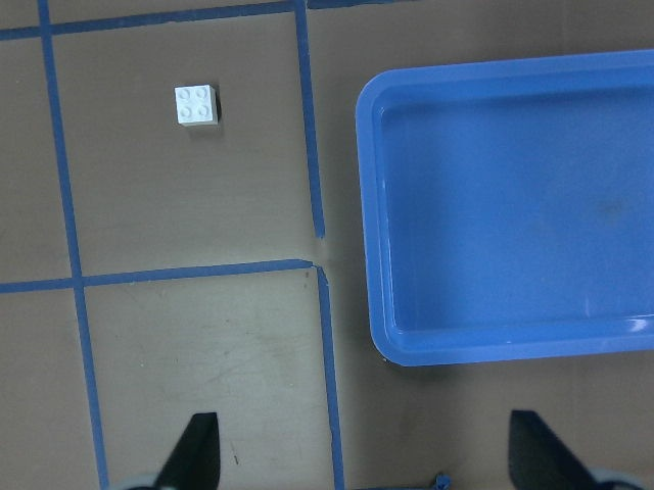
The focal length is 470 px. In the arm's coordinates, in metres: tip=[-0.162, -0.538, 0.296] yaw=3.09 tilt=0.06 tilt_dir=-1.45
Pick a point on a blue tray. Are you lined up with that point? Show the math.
Blue tray: pixel (507, 170)
Where the gripper would land: (348, 290)
Offset right in the picture ≈ 0.152 m
Offset up in the picture ≈ 0.110 m
Picture right, in the arm's axes = (cos(yaw), sin(yaw)) = (cos(3.09), sin(3.09)) = (-0.999, 0.052)
Picture up, in the arm's axes = (-sin(yaw), cos(yaw)) = (-0.052, -0.999)
Move = offset right · picture right + offset up · picture up = 0.152 · (-0.999, 0.052) + 0.110 · (-0.052, -0.999) = (-0.158, -0.102) m
Goal = tip + move = (-0.162, -0.538) + (-0.158, -0.102) = (-0.320, -0.640) m
Distance to move = √((-0.158)² + (-0.102)²) = 0.188 m
Lined up (within 0.02 m)? 0.188 ≥ 0.02, so no
